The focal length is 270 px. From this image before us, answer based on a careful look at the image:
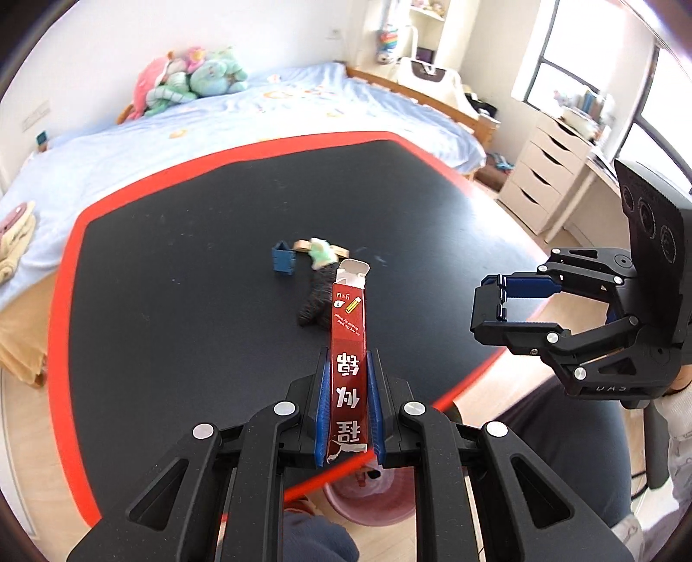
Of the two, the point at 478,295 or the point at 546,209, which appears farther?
the point at 546,209

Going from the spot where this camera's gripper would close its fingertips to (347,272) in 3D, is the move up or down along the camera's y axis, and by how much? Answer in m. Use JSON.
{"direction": "up", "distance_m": 0.045}

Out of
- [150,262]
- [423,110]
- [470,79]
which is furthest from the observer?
[470,79]

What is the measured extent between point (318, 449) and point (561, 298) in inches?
56.68

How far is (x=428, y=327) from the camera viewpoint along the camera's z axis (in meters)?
0.256

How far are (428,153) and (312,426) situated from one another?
1.951 ft

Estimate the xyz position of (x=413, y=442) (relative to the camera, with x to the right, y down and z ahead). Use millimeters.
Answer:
(19, 44, 68)

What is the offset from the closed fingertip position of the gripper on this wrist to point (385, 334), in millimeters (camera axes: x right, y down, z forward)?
(33, 4, 115)

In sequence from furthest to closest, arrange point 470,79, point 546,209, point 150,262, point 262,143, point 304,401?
point 470,79 > point 546,209 > point 262,143 > point 150,262 > point 304,401

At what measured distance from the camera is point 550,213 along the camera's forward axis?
1.147m

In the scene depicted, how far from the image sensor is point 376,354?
4.41 inches

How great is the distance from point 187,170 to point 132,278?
0.237 m

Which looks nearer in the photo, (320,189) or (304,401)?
(304,401)

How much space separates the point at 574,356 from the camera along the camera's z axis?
100 mm

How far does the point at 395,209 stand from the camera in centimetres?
36.3

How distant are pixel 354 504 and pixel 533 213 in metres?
1.636

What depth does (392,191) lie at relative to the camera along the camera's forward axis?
39.1 centimetres

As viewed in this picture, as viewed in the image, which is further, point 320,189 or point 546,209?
point 546,209

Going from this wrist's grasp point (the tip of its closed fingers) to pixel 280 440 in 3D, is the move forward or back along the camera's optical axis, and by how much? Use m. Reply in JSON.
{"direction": "back", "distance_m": 0.062}

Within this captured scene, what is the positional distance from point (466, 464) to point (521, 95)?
247.7 cm

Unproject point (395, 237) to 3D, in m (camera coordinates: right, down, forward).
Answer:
(0.058, -0.068, 0.326)

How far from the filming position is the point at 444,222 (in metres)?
0.365

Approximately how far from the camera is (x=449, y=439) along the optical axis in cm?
6.3

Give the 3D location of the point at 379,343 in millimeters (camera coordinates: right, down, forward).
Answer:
(27, 47, 239)

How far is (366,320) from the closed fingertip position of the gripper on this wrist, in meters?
0.123

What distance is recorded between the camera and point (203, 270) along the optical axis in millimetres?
256

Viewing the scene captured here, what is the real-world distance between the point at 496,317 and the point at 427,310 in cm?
12.8
